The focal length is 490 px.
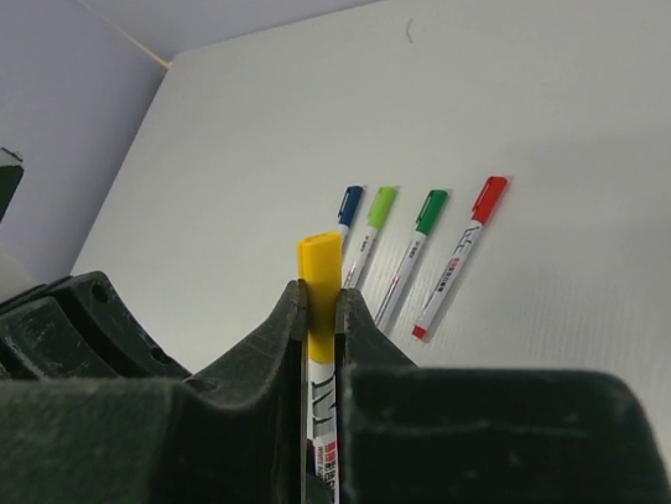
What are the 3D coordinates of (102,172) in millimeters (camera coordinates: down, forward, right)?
(-132, 812, -387)

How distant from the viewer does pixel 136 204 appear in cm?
70.2

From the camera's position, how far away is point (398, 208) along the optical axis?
434 millimetres

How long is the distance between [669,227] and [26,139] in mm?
805

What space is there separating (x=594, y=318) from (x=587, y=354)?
0.024 metres

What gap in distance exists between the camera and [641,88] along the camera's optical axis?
345 millimetres

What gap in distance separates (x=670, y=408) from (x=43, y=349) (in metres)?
0.310

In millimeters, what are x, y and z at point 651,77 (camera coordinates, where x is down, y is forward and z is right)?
(-128, 344, 232)

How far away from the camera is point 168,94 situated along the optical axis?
77.7cm

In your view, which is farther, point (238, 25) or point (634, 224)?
point (238, 25)

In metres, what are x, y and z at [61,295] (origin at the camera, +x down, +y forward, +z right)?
(0.015, 0.171, -0.095)

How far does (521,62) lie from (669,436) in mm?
307

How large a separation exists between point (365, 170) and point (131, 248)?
1.207 feet

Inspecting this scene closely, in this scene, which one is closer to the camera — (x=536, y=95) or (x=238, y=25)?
(x=536, y=95)

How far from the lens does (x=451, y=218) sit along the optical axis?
1.307 ft

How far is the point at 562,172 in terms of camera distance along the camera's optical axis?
35.7cm

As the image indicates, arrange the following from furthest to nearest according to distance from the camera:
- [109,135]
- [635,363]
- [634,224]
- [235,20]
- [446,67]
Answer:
[109,135] > [235,20] > [446,67] > [634,224] > [635,363]

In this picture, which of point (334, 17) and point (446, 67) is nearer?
point (446, 67)

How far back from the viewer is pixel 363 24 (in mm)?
559

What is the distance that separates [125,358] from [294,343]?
102mm

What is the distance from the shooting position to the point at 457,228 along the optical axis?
1.286 ft

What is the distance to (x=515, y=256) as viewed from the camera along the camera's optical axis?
0.355 metres

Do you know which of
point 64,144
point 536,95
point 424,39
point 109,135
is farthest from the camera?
point 109,135
